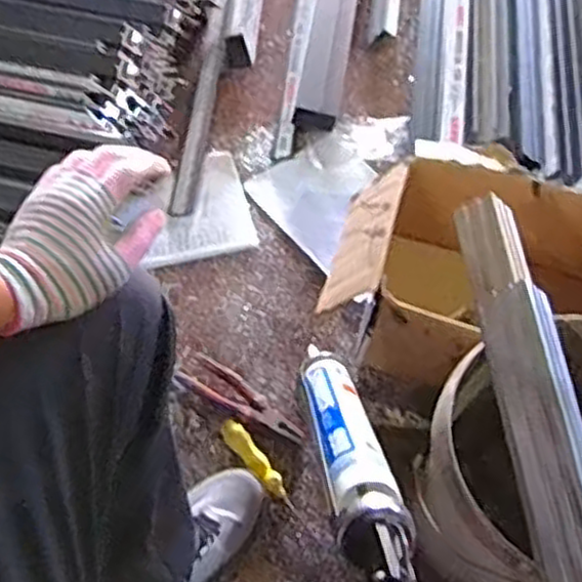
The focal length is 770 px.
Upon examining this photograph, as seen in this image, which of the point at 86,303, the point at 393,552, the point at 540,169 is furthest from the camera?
the point at 540,169

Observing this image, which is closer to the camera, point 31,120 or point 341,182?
point 31,120

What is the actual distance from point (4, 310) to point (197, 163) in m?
0.854

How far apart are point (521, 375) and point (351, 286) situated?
316 millimetres

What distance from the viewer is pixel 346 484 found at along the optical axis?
548 mm

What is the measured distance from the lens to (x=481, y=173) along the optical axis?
114.0cm

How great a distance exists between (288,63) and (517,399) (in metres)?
0.877

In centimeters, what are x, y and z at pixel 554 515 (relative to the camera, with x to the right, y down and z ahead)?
(23.6, 20.3, 70.1)

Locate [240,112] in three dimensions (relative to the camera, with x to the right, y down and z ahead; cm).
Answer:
(-9.3, -32.3, 139.9)

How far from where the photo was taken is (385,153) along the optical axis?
1365 mm

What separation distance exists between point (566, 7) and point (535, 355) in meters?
1.068

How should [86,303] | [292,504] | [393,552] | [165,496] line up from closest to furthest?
[393,552]
[86,303]
[165,496]
[292,504]

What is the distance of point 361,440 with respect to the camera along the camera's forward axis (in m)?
0.596

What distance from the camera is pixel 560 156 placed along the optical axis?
1320 mm

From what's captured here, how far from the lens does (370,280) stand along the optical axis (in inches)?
39.93

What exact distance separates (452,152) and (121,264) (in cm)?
73.6

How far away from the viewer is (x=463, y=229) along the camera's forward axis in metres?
0.878

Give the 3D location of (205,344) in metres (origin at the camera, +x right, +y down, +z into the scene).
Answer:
(-0.130, 0.081, 1.150)

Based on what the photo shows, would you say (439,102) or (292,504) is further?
(439,102)

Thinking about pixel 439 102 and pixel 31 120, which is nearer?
pixel 31 120

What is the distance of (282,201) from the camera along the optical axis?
1.310 m

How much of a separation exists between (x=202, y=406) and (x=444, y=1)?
933mm

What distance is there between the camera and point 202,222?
4.134 feet
